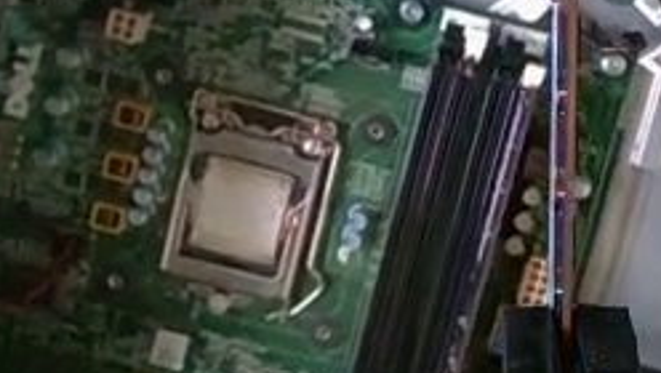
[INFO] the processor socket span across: 5.1 cm.
